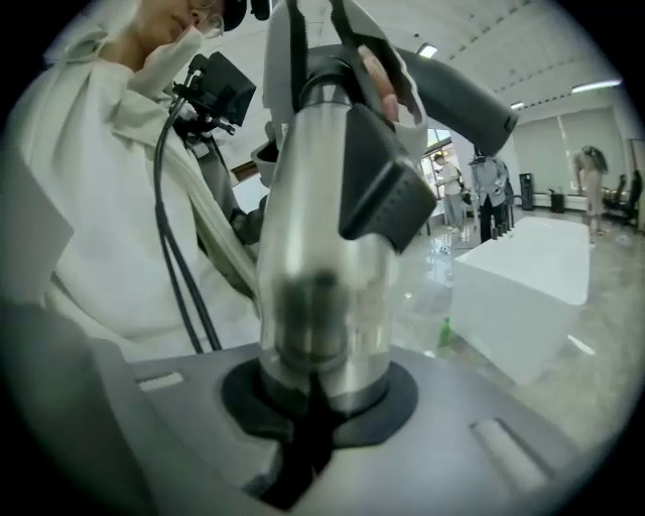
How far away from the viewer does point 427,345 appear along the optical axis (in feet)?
2.793

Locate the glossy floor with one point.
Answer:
[609, 333]

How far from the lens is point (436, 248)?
2.262 meters

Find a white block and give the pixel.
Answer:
[524,293]

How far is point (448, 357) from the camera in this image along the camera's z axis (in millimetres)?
692
